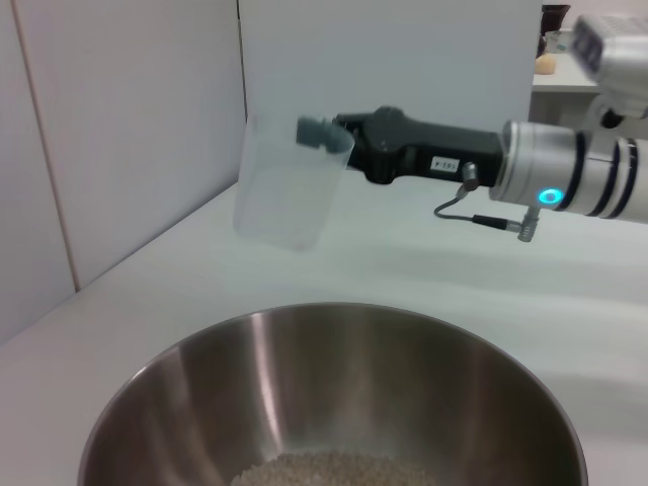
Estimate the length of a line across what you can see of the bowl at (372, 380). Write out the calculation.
Real size ≈ 21.1 cm
Edges: (116, 394), (550, 394)
Size in the image = 550 − 116 = 434 px
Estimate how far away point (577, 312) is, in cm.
52.6
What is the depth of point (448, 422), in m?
0.35
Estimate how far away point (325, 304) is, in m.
0.38
